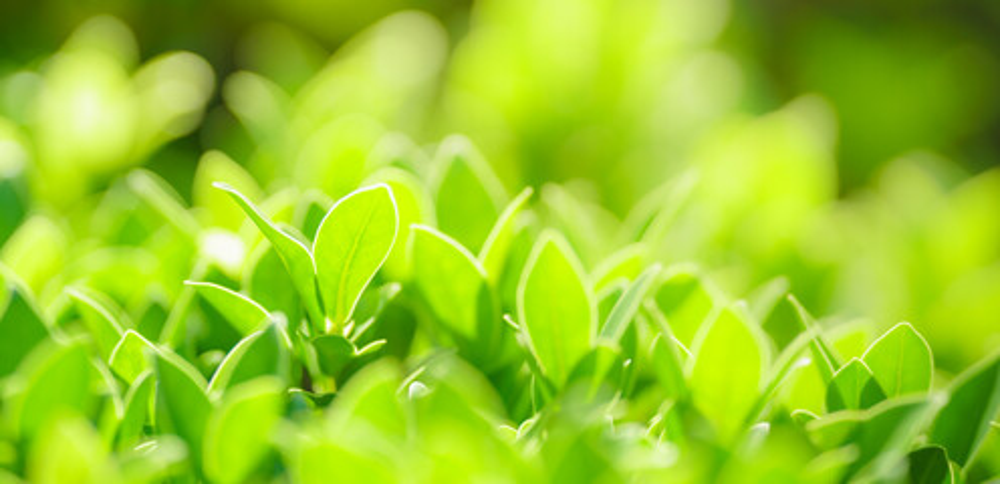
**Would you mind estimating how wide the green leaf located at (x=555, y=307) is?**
The green leaf located at (x=555, y=307): about 1.4 centimetres.

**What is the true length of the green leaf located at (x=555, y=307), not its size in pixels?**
It's about 2.8 centimetres long.

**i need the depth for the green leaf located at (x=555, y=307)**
30.9 centimetres from the camera.

